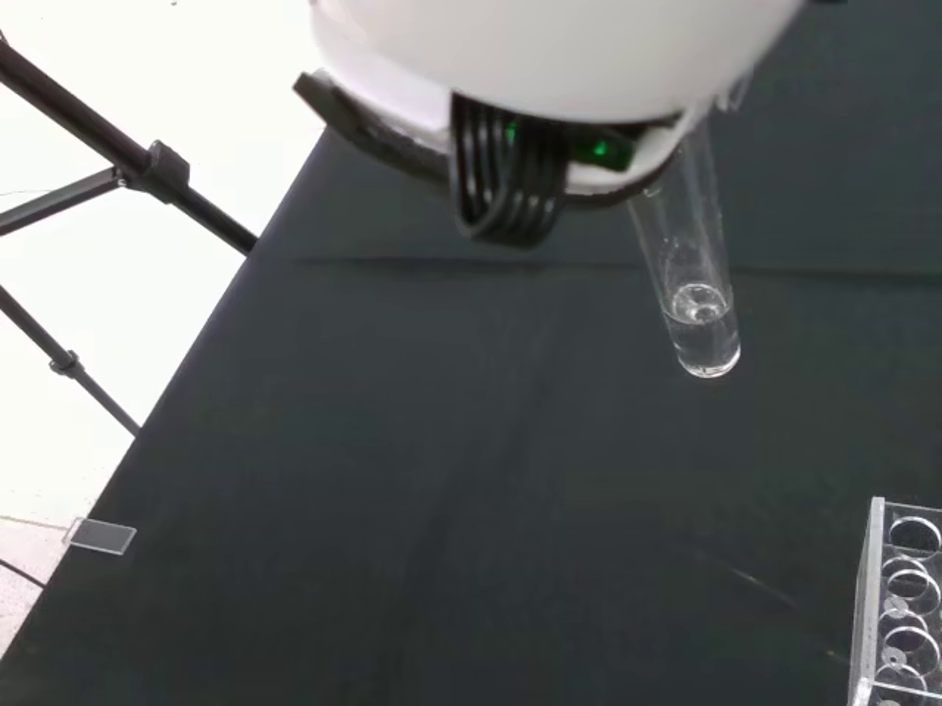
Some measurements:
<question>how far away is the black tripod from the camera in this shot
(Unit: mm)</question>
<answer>653</answer>
